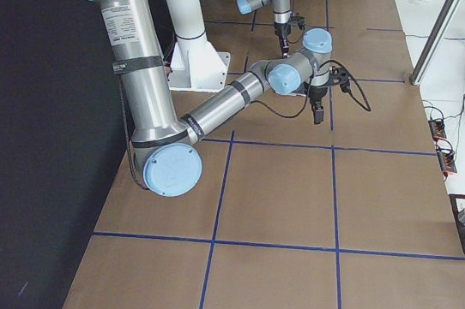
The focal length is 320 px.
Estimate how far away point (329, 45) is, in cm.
81.6
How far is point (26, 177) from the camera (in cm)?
83.9
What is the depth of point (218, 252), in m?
1.006
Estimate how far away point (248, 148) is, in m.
1.237
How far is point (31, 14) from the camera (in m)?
0.792
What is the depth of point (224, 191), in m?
1.128
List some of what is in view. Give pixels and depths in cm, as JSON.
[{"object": "orange black connector strip", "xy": [446, 160], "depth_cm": 128.4}]
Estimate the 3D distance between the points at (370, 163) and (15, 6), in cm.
113.7
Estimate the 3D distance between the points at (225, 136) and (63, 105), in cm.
54.5
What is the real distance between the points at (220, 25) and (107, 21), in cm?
122.1
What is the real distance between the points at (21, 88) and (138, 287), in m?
0.624
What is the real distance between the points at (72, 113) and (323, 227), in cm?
88.8
